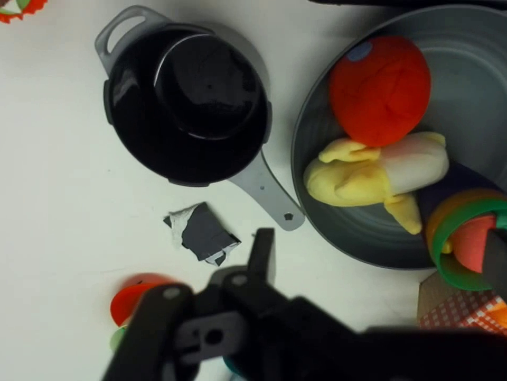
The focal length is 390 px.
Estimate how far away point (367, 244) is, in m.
0.403
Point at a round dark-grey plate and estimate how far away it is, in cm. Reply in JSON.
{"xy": [502, 109], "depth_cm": 35.4}
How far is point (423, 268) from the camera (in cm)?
40.1
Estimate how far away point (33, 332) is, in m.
0.489
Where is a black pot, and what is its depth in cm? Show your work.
Pixel: (187, 106)
Opposite edges: (177, 183), (238, 36)
Size in pixels = √((238 - 177)² + (183 - 36)²) = 159 px
Physical size ≈ 13.4 cm
Distance from the camera = focal length · physical size / size in pixels = 390 · 13.4 / 159 = 32.9 cm
